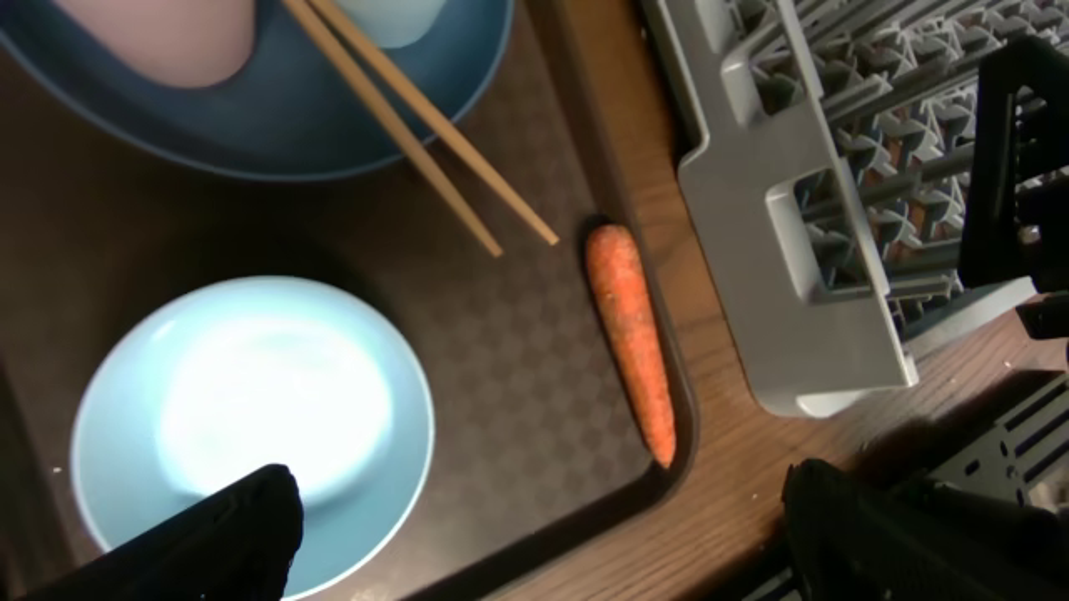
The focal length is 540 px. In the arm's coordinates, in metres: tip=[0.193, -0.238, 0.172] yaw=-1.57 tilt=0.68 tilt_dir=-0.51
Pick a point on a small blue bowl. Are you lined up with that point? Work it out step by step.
Small blue bowl: at (279, 126)
Where the gripper would land if lowered straight down: (410, 421)
Error right in the picture: about -0.061 m
Error up in the picture: about 0.132 m
Picture right, in the arm's axes = (cos(yaw), sin(yaw)) = (cos(-1.57), sin(-1.57)) = (0.001, -1.000)
Picture up, in the arm's axes = (-sin(yaw), cos(yaw)) = (1.000, 0.001)
Move = error right * picture right + error up * picture up = -0.061 * (0.001, -1.000) + 0.132 * (1.000, 0.001) = (0.132, 0.061) m
Goal = tip + move = (0.193, -0.238) + (0.132, 0.061) = (0.325, -0.177) m
Distance to move = sqrt(0.132^2 + 0.061^2) = 0.145 m
Lined up (within 0.02 m)? 0.145 >= 0.02, so no
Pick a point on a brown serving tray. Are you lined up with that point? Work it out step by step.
Brown serving tray: at (127, 227)
Where the gripper would land if lowered straight down: (410, 421)
Error right in the picture: about -0.116 m
Error up in the picture: about 0.079 m
Picture right, in the arm's axes = (cos(yaw), sin(yaw)) = (cos(-1.57), sin(-1.57)) = (0.001, -1.000)
Picture up, in the arm's axes = (-sin(yaw), cos(yaw)) = (1.000, 0.001)
Move = error right * picture right + error up * picture up = -0.116 * (0.001, -1.000) + 0.079 * (1.000, 0.001) = (0.079, 0.116) m
Goal = tip + move = (0.193, -0.238) + (0.079, 0.116) = (0.272, -0.122) m
Distance to move = sqrt(0.079^2 + 0.116^2) = 0.140 m
Lined up (within 0.02 m)? 0.140 >= 0.02, so no
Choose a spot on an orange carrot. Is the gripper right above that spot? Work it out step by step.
Orange carrot: at (613, 266)
Where the gripper would land if lowered straight down: (410, 421)
Error right in the picture: about 0.100 m
Error up in the picture: about 0.075 m
Picture right, in the arm's axes = (cos(yaw), sin(yaw)) = (cos(-1.57), sin(-1.57)) = (0.001, -1.000)
Picture up, in the arm's axes = (-sin(yaw), cos(yaw)) = (1.000, 0.001)
Move = error right * picture right + error up * picture up = 0.100 * (0.001, -1.000) + 0.075 * (1.000, 0.001) = (0.075, -0.100) m
Goal = tip + move = (0.193, -0.238) + (0.075, -0.100) = (0.268, -0.338) m
Distance to move = sqrt(0.075^2 + (-0.100)^2) = 0.125 m
Lined up (within 0.02 m)? 0.125 >= 0.02, so no
